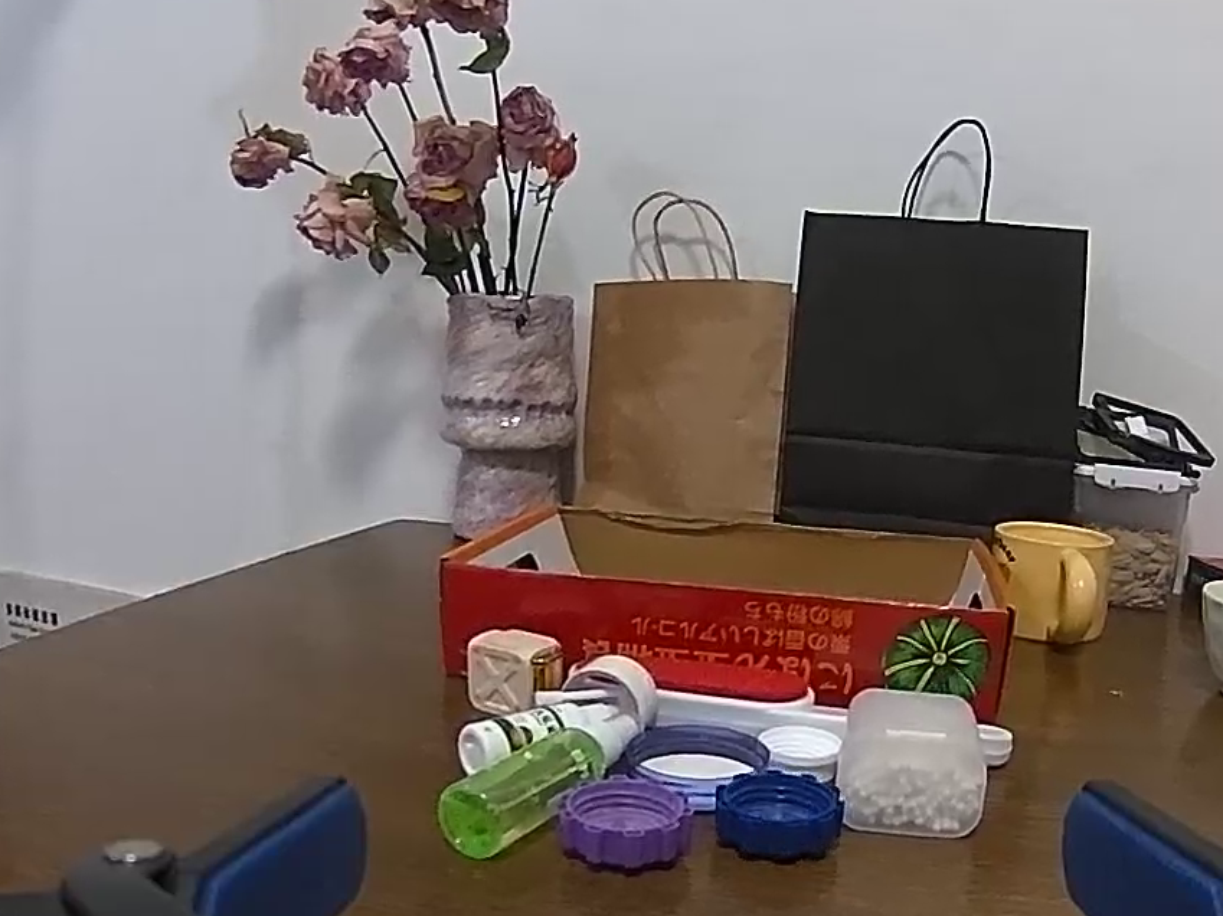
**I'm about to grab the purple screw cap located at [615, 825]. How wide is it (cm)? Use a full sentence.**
A grasp on the purple screw cap located at [615, 825] requires a jaw opening of about 5.2 cm.

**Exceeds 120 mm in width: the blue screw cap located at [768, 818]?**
no

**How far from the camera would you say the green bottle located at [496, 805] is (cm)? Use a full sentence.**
In this image, the depth of the green bottle located at [496, 805] is roughly 40.7 cm.

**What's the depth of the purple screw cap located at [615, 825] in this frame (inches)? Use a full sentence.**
From the viewpoint of this photo, the purple screw cap located at [615, 825] is 16.0 in away.

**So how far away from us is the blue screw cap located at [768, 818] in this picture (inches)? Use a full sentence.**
The range from the camera to the blue screw cap located at [768, 818] is 16.4 in.

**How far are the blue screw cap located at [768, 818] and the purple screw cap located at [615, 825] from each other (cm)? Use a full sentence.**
The distance from the blue screw cap located at [768, 818] to the purple screw cap located at [615, 825] is 6.1 cm.

